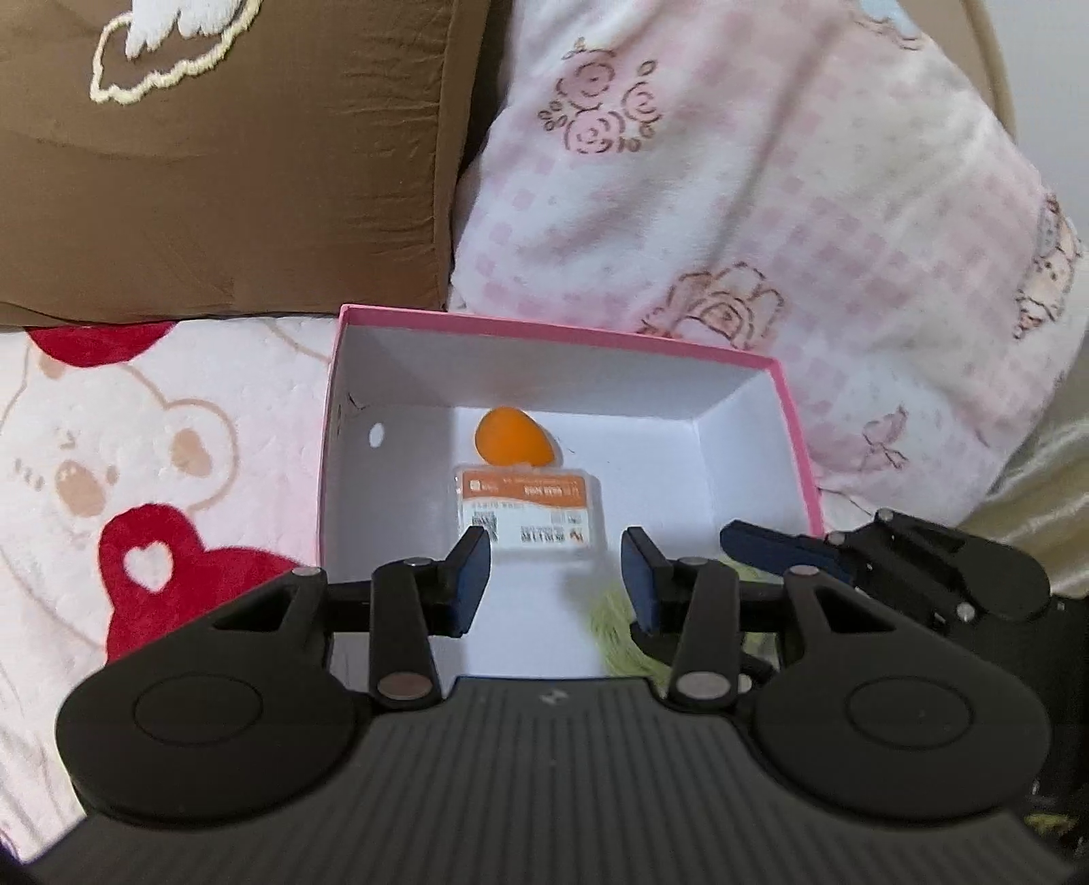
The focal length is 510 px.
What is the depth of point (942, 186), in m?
0.252
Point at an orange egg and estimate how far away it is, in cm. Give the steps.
Pixel: (509, 434)
Edges: (474, 436), (551, 437)
Apparent size = √((551 - 474)² + (437 - 436)²) = 77 px
True size ≈ 5.0 cm
Distance = focal length × true size / apparent size = 510 × 5.0 / 77 = 33.1 cm
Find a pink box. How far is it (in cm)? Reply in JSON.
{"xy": [557, 332], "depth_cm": 28.0}
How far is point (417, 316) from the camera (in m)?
0.249
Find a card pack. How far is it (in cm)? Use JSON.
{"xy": [525, 510], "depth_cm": 31.4}
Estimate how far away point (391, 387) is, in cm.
31.8
